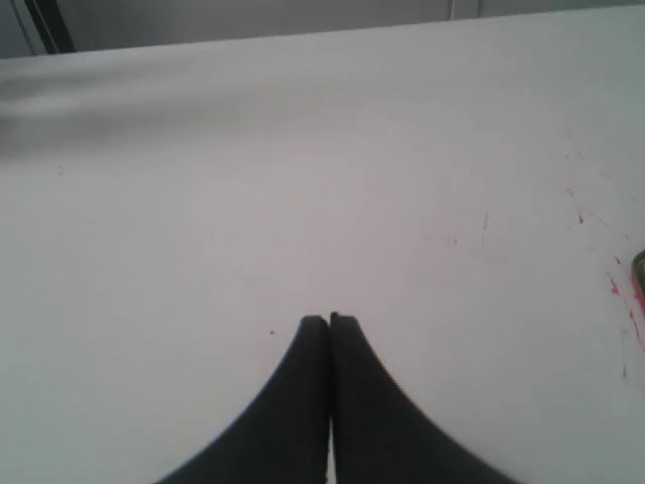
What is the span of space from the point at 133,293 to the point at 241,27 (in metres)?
0.695

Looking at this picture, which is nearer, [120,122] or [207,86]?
[120,122]

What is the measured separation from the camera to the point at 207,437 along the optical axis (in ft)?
0.828

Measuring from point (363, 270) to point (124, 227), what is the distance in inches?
7.59

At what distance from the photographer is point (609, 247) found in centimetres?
33.0

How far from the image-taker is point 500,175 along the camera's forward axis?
15.81 inches

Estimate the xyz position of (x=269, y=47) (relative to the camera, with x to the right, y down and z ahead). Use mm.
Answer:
(-69, -232, 674)

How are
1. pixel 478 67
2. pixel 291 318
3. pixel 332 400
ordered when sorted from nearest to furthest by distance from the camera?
pixel 332 400
pixel 291 318
pixel 478 67

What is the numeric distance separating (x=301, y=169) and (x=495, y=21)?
418 millimetres

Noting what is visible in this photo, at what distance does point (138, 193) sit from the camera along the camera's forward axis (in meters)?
0.426

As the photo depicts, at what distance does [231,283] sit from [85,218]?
0.154 metres

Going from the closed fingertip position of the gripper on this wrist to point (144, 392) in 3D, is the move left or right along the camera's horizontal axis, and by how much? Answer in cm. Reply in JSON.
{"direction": "left", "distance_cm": 9.8}

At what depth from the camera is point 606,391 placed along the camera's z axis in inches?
10.06

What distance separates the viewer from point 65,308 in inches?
12.95

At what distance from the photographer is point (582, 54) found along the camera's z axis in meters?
0.573

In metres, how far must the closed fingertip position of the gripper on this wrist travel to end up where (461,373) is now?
0.175

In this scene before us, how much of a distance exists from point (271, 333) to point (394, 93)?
0.330m

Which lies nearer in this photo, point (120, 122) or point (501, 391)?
point (501, 391)

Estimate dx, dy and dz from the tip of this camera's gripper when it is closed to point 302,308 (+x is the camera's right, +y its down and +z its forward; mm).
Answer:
(-13, 24, 193)

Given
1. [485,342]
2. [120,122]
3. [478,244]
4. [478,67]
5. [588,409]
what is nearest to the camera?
[588,409]

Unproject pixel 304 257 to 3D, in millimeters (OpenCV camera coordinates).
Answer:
(-11, 27, 348)

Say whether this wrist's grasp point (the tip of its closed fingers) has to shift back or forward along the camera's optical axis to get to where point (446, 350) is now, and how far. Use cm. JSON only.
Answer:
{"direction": "forward", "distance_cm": 16.2}

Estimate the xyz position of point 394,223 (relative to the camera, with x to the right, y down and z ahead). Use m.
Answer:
(0.055, 0.003, 0.370)

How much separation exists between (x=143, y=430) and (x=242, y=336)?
71mm

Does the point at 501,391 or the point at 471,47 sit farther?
the point at 471,47

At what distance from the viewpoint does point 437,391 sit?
263 millimetres

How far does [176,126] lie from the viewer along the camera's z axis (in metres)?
0.515
